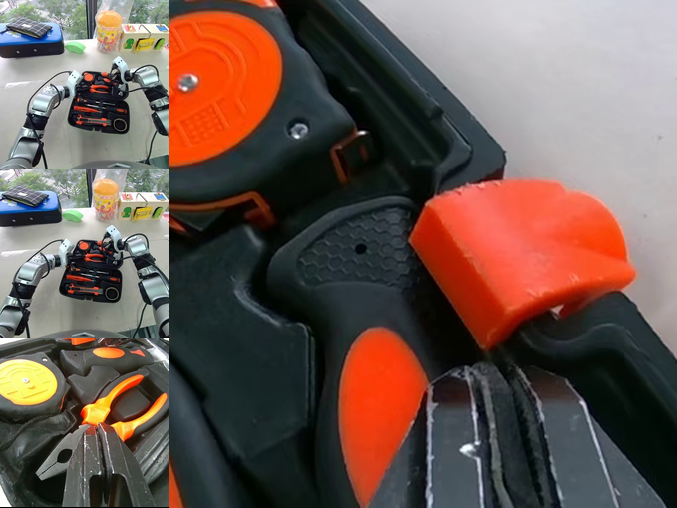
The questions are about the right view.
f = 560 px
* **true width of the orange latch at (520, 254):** 0.039 m
